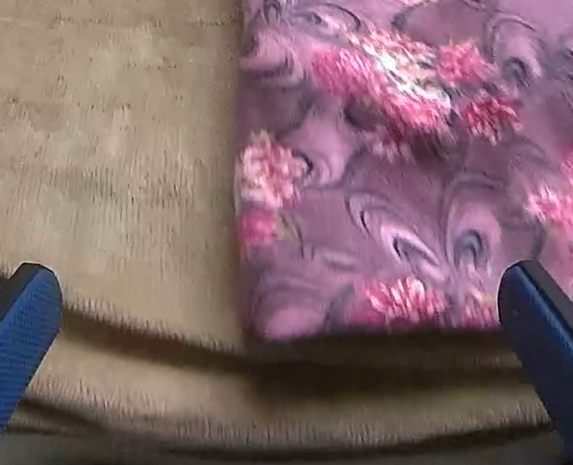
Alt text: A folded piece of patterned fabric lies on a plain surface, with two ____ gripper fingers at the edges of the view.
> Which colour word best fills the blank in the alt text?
Blue
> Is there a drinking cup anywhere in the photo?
No, there isn't one
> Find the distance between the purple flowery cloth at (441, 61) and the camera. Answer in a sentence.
Judging by eye, the purple flowery cloth at (441, 61) is 198 mm from the camera.
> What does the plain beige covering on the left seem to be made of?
Soft, plush fabric
